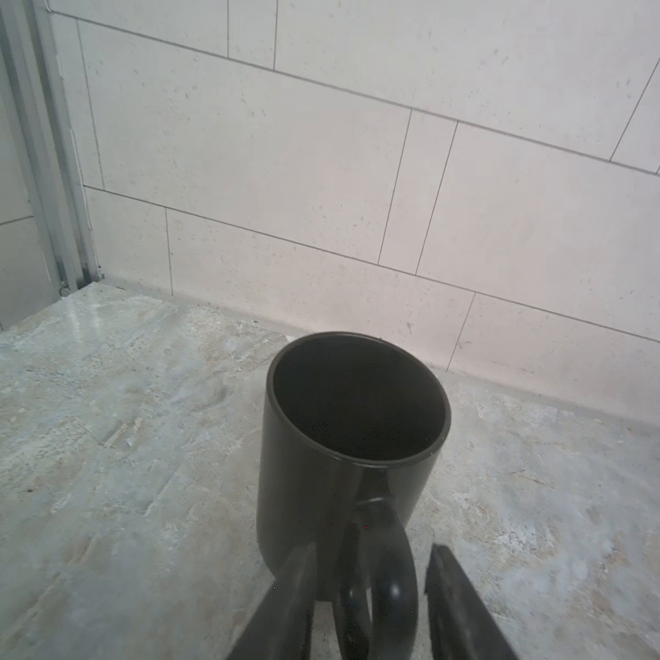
(1) The black mug at pixel [356, 491] closer than 82 mm to the fingertips? Yes or no?
Solution: Yes
